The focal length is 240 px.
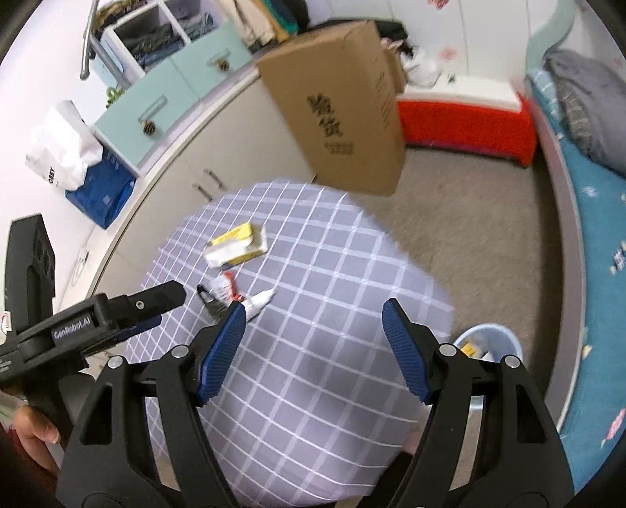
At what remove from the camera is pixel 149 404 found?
28.3 cm

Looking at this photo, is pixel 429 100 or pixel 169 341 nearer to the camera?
pixel 169 341

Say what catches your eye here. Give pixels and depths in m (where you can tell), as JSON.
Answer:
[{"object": "tall cardboard box", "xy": [344, 110], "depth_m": 0.853}, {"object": "grey checked cloth", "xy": [333, 371], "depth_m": 0.232}, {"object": "light blue bin", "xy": [489, 348], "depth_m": 0.584}, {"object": "teal cover", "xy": [595, 254]}, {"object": "white tube", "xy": [260, 303], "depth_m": 0.304}]

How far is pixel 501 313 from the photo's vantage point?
27.68 inches

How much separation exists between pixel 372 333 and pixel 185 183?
0.756 metres

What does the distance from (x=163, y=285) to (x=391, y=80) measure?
1.160m

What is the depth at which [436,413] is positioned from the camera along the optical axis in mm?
45

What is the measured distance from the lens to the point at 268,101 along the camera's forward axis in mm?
925

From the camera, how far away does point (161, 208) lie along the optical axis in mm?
666

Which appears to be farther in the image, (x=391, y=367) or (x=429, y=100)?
(x=429, y=100)

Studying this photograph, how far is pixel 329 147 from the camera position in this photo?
1.088 m

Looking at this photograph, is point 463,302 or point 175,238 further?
point 463,302

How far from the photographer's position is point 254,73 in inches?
33.66

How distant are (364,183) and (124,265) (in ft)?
3.660

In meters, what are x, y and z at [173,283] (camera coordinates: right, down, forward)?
(-0.092, 0.027, 0.137)

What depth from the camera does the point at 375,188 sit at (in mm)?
1200

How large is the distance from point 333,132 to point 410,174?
20.21 inches

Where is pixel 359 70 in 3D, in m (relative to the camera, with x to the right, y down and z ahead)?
(0.152, -0.583, 0.665)
